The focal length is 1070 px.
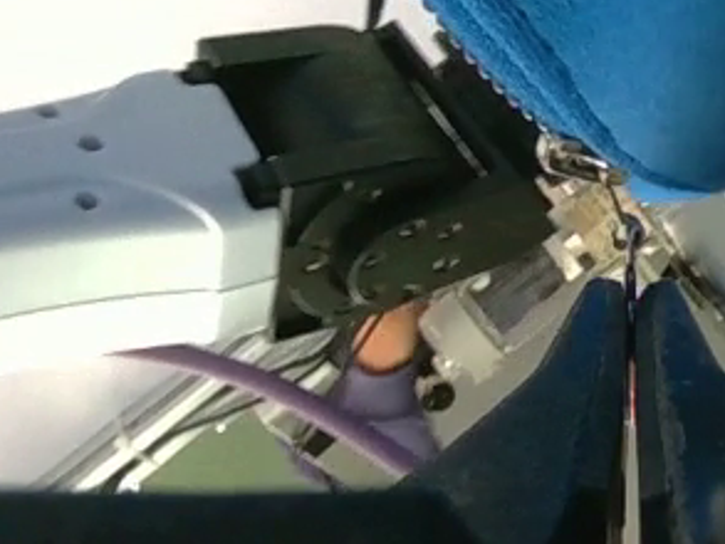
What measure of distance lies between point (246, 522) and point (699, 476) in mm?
48

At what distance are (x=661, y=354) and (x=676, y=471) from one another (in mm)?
29

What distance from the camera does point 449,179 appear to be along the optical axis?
0.312 meters

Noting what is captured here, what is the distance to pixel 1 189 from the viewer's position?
282mm

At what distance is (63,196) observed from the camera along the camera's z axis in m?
0.284

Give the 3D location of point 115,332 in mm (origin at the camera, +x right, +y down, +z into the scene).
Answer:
(-61, 15, 306)

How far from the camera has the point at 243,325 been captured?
1.048ft

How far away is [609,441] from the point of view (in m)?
0.089

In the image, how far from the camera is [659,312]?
0.122m

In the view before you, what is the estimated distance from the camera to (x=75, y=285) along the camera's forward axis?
0.291m

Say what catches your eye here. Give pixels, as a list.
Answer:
- metal slider (585, 166)

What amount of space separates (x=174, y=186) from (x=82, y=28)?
1.173ft

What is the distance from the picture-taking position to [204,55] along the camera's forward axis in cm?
32.5

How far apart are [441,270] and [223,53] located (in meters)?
0.089

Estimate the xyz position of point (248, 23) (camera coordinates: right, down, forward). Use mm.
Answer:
(-63, -143, 641)
